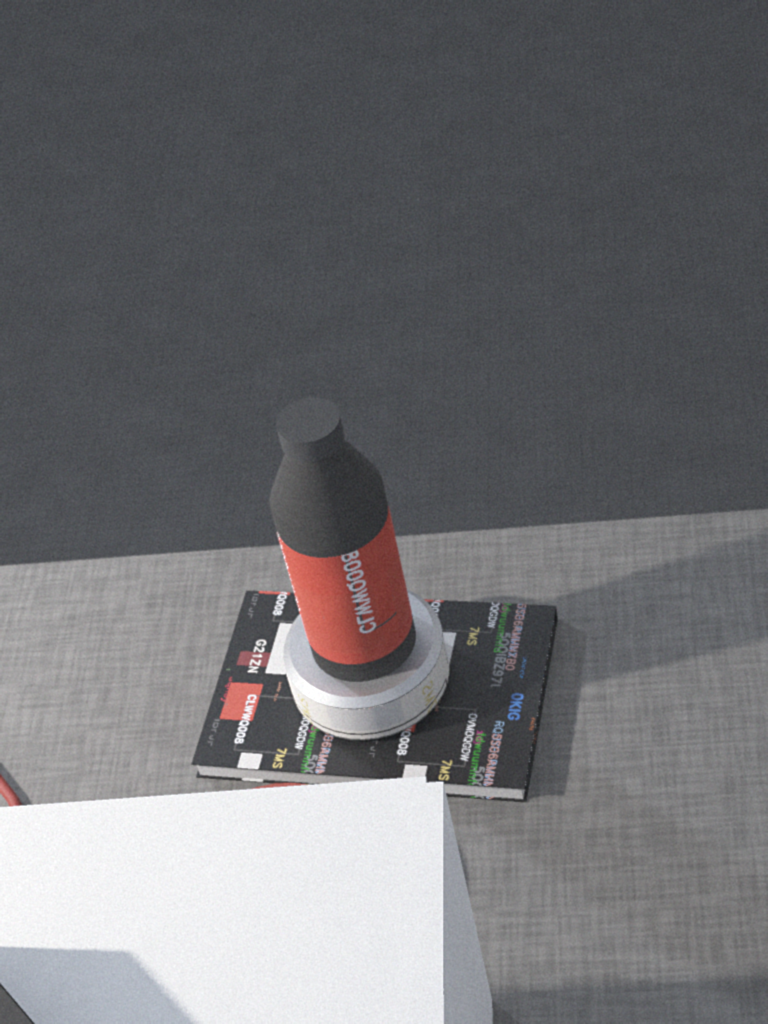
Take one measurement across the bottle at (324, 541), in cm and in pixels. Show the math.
Real size ≈ 5.4 cm
Endpoints: (283, 552), (392, 525)
Apparent size = sqrt((392 - 283)^2 + (552 - 525)^2) = 112 px
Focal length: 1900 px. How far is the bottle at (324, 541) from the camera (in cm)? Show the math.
Distance = focal length * real size / apparent size = 1900 * 5.4 / 112 = 91.6 cm
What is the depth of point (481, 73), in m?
3.002
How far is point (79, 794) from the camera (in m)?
1.013
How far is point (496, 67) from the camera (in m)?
3.007
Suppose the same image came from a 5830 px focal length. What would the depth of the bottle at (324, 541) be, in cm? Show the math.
Distance = focal length * real size / apparent size = 5830 * 5.4 / 112 = 281.1 cm
